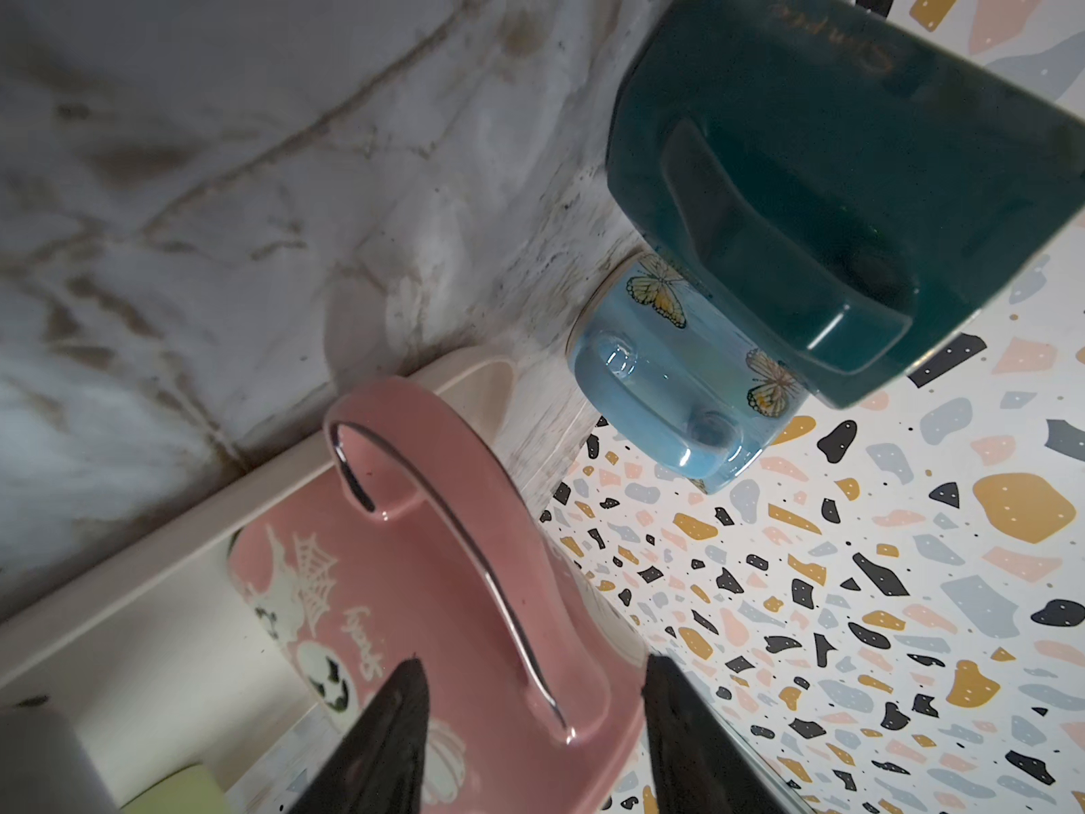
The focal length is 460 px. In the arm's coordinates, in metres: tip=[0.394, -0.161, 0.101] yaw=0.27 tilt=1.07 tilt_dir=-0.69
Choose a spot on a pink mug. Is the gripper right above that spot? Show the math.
Pink mug: pixel (401, 561)
Where the gripper would land: (267, 389)
Error right in the picture ~ -0.007 m (measured parallel to the ground, though from here the point appears right of the landing spot)
Error up in the picture ~ -0.026 m
Picture right, in the arm's axes = (cos(yaw), sin(yaw)) = (cos(0.27), sin(0.27)) = (0.964, 0.267)
Picture up, in the arm's axes = (-sin(yaw), cos(yaw)) = (-0.267, 0.964)
Move = error right * picture right + error up * picture up = -0.007 * (0.964, 0.267) + (-0.026) * (-0.267, 0.964) = (0.000, -0.027) m
Goal = tip + move = (0.394, -0.161) + (0.000, -0.027) = (0.394, -0.188) m
Distance to move = sqrt(0.000**2 + (-0.027)**2) = 0.027 m
Lined up (within 0.02 m)? 0.027 >= 0.02, so no
